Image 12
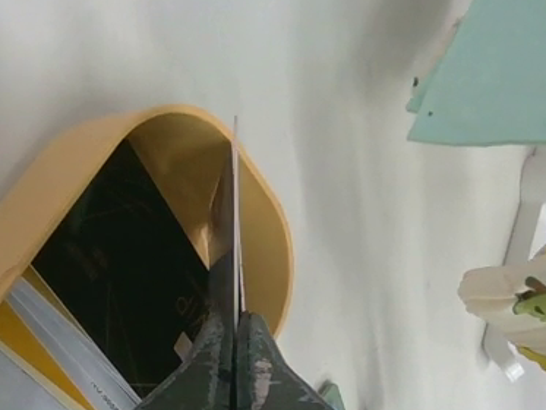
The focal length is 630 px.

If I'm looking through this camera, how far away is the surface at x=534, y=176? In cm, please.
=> 57.0
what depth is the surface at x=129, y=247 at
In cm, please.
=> 20.4
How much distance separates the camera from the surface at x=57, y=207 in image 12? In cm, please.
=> 16.5
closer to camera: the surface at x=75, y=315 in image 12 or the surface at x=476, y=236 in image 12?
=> surface at x=75, y=315 in image 12
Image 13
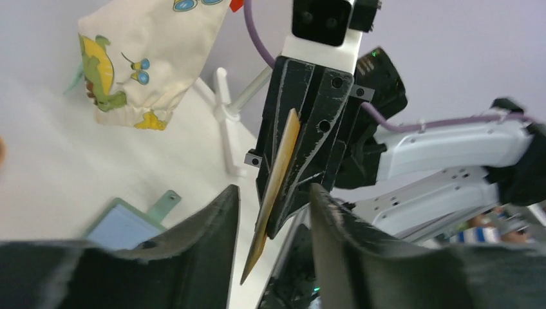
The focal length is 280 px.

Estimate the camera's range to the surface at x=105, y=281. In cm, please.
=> 3.6
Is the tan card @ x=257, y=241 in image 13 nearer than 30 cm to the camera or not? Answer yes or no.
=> yes
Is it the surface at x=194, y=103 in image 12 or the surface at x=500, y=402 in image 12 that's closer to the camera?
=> surface at x=194, y=103 in image 12
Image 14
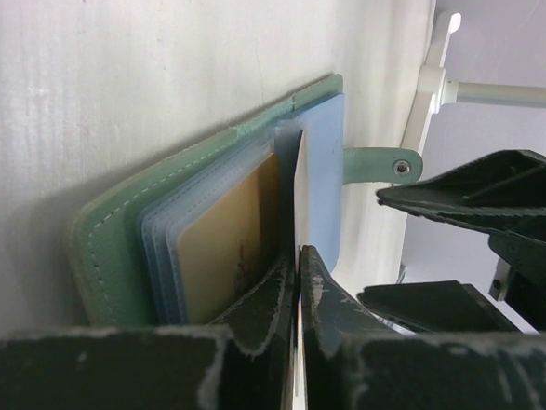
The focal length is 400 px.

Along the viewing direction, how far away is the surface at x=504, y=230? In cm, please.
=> 16.3
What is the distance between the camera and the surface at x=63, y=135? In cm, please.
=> 7.0
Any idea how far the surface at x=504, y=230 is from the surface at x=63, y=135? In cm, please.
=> 16.4
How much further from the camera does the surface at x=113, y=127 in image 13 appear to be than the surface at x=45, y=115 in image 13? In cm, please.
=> 6.5
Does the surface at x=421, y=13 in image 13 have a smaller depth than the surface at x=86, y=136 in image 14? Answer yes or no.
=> no
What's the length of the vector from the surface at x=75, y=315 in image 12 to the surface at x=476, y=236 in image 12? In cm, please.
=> 38.3
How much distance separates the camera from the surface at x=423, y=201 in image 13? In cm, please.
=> 40.5
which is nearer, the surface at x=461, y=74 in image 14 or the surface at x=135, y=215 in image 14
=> surface at x=135, y=215 in image 14
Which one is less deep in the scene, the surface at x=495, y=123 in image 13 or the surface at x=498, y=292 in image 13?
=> surface at x=498, y=292 in image 13
